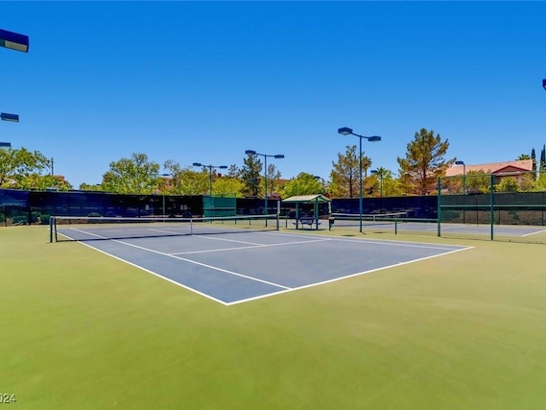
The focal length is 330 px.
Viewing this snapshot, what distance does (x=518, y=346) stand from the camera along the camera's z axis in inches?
132

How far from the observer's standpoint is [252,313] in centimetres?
432

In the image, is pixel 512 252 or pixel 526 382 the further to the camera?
pixel 512 252

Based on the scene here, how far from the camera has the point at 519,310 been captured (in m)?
4.46

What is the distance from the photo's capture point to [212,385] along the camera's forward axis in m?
2.60

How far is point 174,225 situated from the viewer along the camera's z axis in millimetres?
25743

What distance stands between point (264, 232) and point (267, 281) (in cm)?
1195

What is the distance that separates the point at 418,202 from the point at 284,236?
16032 millimetres

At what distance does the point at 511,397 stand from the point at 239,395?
2.01 meters

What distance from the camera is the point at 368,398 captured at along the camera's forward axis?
2425 millimetres

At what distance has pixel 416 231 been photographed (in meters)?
18.2

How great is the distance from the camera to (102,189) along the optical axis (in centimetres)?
5258

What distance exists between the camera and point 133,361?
2.98 metres

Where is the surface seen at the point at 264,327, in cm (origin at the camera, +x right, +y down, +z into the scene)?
(-10, 142, 382)

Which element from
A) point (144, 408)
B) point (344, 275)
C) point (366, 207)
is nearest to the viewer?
point (144, 408)

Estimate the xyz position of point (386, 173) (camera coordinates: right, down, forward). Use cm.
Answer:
(2083, -582, 6106)

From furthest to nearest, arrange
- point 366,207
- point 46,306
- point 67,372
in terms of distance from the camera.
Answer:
point 366,207, point 46,306, point 67,372

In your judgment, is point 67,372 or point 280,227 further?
point 280,227

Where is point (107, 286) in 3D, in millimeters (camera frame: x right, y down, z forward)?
(-2898, 1433, 5759)

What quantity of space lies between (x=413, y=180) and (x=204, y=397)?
40.7 metres

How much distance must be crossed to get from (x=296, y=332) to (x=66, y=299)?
361 cm

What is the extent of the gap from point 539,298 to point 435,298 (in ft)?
5.15
